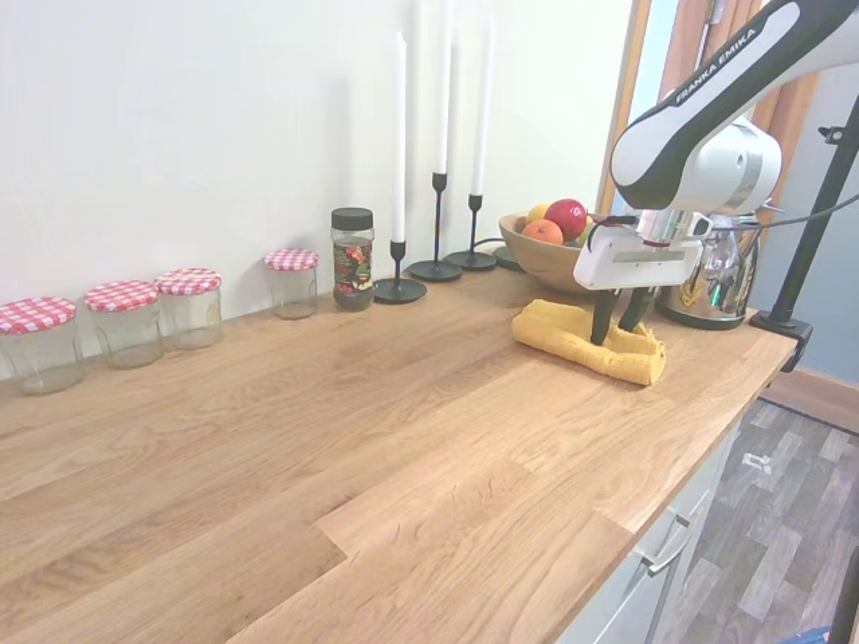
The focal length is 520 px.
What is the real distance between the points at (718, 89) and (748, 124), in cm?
13.6
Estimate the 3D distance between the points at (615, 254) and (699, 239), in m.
0.144
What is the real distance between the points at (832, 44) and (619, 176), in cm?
19.8
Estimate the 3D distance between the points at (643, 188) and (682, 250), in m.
0.238
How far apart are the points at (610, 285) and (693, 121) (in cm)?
25.0
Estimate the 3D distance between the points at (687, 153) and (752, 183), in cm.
9.7
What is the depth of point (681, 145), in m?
0.496
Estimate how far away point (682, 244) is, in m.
0.708
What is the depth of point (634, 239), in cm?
67.1
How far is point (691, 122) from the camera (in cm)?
48.2
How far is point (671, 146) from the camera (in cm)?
50.3
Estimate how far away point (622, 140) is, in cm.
55.7
